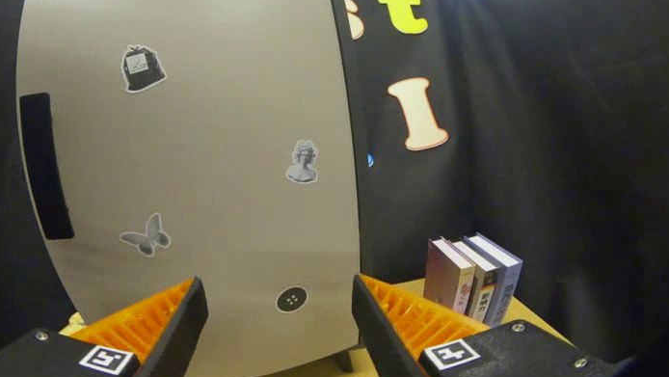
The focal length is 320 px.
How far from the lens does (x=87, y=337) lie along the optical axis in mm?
70

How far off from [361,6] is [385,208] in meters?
0.949

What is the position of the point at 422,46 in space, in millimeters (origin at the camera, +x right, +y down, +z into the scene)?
(391, -633, 1106)

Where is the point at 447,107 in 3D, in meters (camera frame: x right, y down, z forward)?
(0.447, -0.330, 1.090)

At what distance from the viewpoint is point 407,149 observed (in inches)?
41.97

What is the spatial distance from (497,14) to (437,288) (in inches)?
41.82

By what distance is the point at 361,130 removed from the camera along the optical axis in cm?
36.3

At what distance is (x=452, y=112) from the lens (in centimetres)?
108.9

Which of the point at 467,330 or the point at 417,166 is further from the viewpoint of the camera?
the point at 417,166

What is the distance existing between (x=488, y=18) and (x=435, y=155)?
65.4 cm

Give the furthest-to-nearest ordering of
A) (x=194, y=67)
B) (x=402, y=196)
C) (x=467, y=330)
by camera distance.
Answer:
(x=402, y=196) > (x=194, y=67) > (x=467, y=330)

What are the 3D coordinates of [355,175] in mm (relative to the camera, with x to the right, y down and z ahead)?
(25, -18, 371)

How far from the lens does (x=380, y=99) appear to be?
1075 mm

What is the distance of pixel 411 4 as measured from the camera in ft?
3.663

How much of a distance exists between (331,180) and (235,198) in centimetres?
11.3

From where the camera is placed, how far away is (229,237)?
29.4 cm

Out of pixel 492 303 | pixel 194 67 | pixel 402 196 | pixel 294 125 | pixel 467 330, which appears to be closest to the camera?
pixel 467 330

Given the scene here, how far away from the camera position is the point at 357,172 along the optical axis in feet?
1.217

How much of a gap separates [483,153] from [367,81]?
1.737 feet

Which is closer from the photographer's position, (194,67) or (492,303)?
(194,67)

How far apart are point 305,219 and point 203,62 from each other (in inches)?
8.49

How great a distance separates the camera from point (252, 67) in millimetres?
269

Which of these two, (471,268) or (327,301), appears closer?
(327,301)
